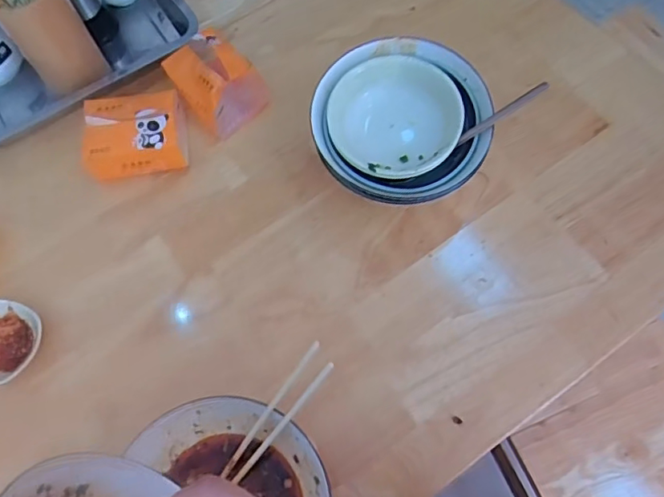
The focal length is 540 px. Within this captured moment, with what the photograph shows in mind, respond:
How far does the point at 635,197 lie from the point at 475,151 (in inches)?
8.66

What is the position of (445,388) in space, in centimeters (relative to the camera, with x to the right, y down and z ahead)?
(12.1, 15.0, 58.2)

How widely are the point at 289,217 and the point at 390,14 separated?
1.180ft

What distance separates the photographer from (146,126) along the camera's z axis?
2.207 feet

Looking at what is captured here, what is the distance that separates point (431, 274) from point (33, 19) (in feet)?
1.900

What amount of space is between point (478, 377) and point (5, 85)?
2.564ft

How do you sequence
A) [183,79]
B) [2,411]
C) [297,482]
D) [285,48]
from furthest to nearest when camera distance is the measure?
[285,48]
[183,79]
[2,411]
[297,482]

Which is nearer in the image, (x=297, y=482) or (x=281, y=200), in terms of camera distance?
(x=297, y=482)

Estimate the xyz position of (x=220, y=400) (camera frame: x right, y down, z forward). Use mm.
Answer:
(-106, 145, 519)

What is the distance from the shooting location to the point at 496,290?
62.2 centimetres

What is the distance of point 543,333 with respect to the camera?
0.598 metres

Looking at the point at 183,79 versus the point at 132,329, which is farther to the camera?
the point at 183,79

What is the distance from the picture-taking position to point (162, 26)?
0.867 metres

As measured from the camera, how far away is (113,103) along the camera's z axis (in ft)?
2.281

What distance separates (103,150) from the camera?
668 mm

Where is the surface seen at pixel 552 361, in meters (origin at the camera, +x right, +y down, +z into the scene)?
(0.238, 0.121, 0.586)

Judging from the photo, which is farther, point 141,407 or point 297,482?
point 141,407

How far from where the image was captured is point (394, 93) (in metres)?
0.628

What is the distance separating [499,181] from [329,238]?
0.729 ft

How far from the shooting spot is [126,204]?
69.8 cm

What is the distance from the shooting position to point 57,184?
71.4 centimetres

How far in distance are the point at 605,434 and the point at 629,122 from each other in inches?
18.35

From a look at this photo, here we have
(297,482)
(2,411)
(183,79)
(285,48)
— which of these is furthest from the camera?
(285,48)
